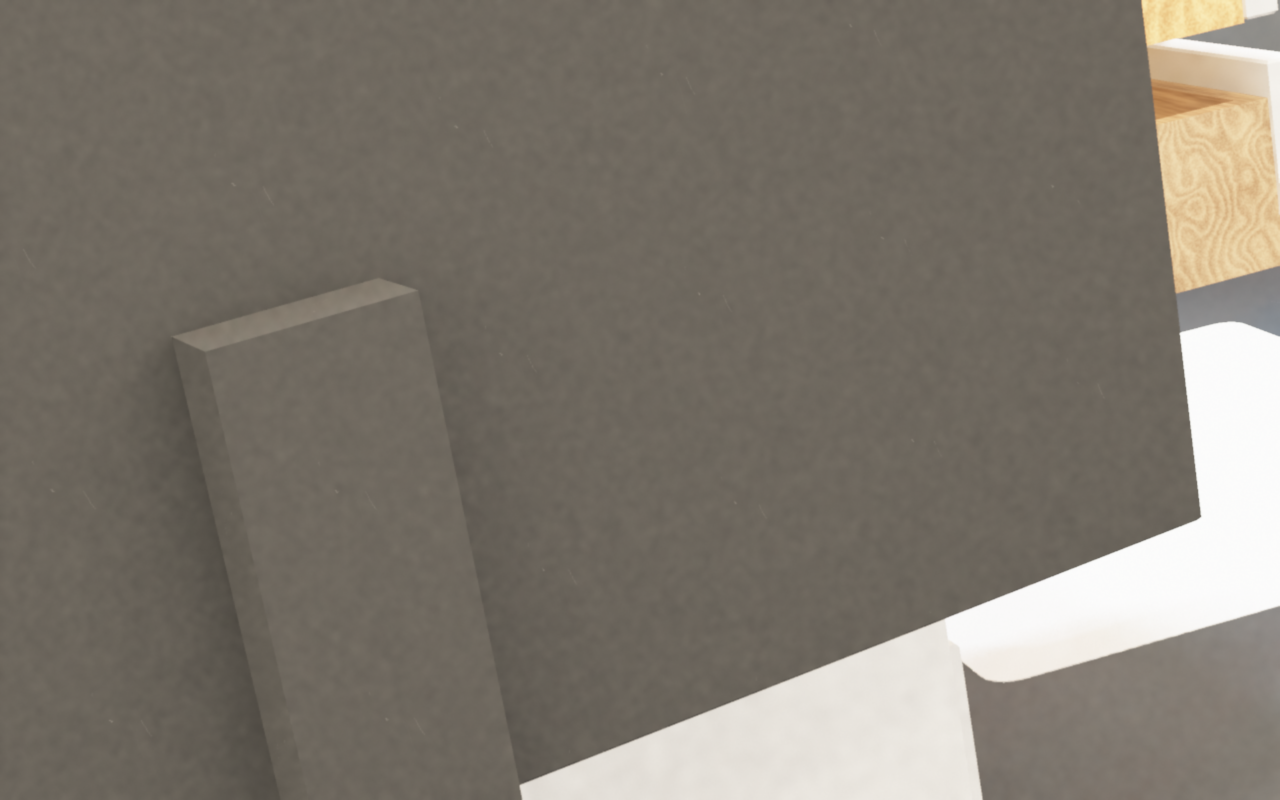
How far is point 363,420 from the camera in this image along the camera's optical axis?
1.921 ft

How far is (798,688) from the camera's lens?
2.584 ft

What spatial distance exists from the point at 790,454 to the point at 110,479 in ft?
0.64

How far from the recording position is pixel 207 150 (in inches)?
22.97

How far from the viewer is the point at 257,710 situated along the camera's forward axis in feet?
2.01

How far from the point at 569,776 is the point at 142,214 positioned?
10.55 inches

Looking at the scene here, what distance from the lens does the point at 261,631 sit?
0.59m

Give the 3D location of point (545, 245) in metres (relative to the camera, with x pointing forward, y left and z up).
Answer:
(0.631, 0.025, 0.040)

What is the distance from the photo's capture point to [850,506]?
691mm

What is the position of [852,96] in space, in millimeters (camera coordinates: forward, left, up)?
(668, -59, 84)

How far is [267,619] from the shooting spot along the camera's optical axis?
58.2 centimetres

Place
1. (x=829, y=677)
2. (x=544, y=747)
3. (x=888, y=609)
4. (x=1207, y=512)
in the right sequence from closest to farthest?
(x=544, y=747), (x=888, y=609), (x=829, y=677), (x=1207, y=512)

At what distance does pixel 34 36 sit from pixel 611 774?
0.32 meters

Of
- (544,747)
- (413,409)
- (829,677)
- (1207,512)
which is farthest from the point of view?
(1207,512)

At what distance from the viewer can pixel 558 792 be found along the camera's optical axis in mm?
767

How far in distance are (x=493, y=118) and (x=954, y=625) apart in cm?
50.3

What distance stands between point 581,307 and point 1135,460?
0.651 ft

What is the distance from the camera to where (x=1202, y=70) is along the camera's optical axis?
0.86 m

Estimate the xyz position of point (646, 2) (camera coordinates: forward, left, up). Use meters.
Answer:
(0.633, -0.002, 0.104)

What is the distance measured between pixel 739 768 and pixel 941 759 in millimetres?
73

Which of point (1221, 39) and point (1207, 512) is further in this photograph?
point (1221, 39)

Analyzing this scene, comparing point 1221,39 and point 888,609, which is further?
point 1221,39

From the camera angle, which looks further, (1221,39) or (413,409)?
(1221,39)
